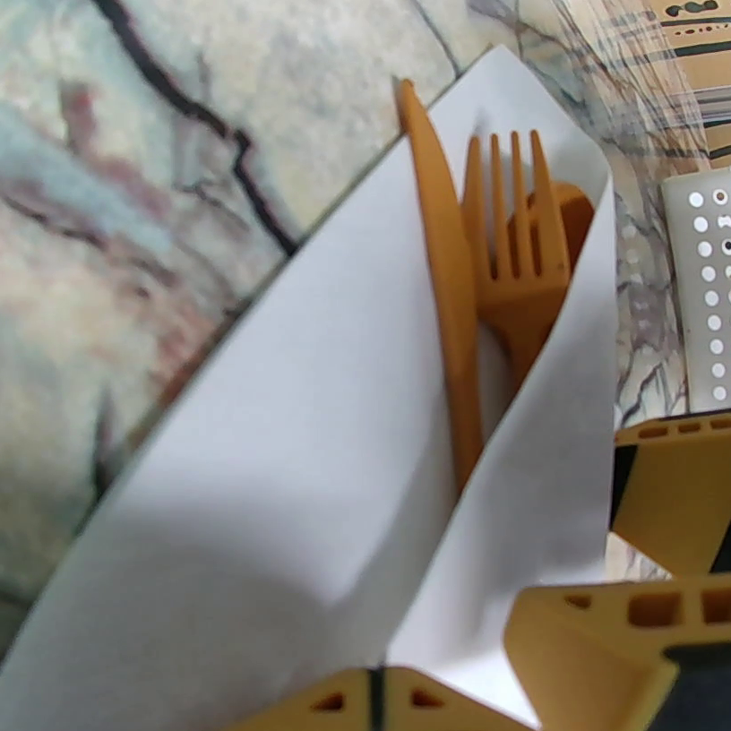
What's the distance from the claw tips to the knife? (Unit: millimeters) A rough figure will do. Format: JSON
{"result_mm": 80}
